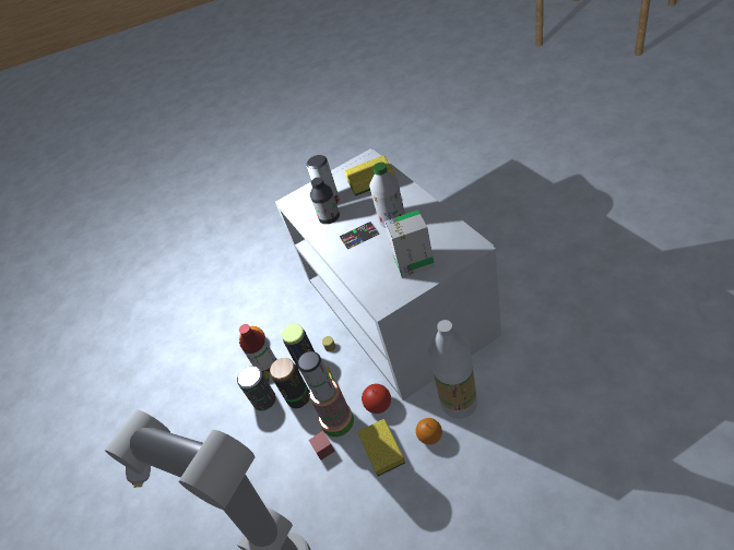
What's the distance to the can @ (316, 375) from the camera position? I need it in cm.
125 centimeters.
Judge whether the card @ (358, 235) lies more than 90 centimeters away from the camera. Write 1 for yes and 0 for no.
1
distance camera the block @ (321, 445)
I need it in cm.
137 centimeters.
Is the bottle @ (323, 202) less than 70 centimeters out from the lens? Write 1 for yes and 0 for no.
0
In this picture, how far from the camera is the point at (368, 357)? I need it in cm.
156 centimeters.
